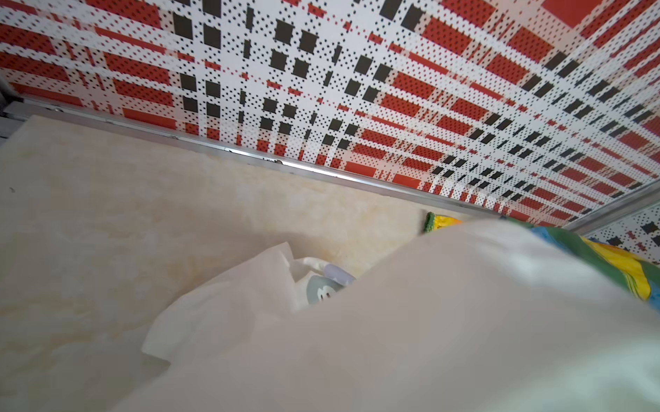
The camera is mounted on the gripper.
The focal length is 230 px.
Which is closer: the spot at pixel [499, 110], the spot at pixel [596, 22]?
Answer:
The spot at pixel [596, 22].
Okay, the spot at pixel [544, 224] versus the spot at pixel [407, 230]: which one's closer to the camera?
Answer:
The spot at pixel [407, 230].
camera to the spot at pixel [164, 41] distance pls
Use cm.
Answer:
28.7 cm.
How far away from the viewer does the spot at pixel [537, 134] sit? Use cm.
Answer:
43.6 cm.
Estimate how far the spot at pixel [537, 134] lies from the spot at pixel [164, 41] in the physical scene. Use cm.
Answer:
61.3 cm.
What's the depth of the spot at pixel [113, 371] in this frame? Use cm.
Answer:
20.3 cm.
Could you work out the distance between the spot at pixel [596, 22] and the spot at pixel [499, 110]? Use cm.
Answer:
13.2 cm.
